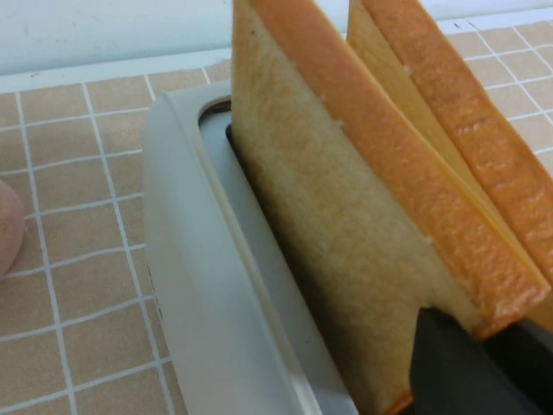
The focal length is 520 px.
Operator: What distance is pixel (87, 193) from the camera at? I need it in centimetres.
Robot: Approximately 33 centimetres.
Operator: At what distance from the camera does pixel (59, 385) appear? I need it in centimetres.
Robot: Approximately 26 centimetres.
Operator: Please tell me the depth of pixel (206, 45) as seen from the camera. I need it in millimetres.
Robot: Approximately 463 millimetres.
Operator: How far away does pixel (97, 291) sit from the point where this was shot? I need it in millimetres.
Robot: Approximately 296 millimetres.
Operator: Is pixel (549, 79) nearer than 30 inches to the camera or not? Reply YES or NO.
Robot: YES.
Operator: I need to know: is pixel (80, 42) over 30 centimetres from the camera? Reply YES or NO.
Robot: YES.
